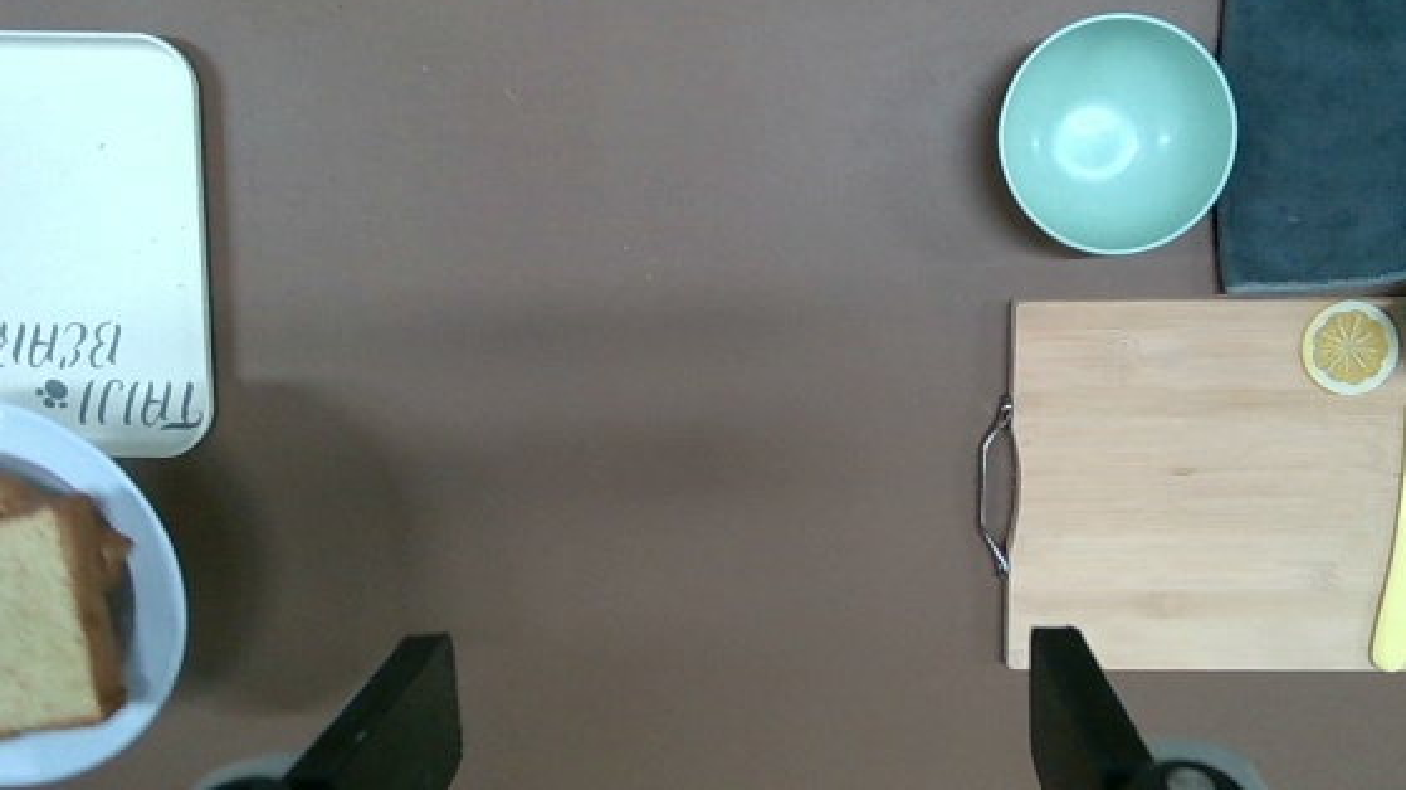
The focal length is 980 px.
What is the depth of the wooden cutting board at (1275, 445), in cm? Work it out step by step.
Physical size ≈ 23.4 cm
Opposite edges: (1274, 666), (1276, 299)
Size in the image = √((1276 − 1274)² + (666 − 299)²) = 367 px
Depth = focal length × physical size / size in the image = 980 × 23.4 / 367 = 62.5 cm
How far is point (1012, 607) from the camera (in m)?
0.613
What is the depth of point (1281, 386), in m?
0.596
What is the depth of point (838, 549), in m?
0.621
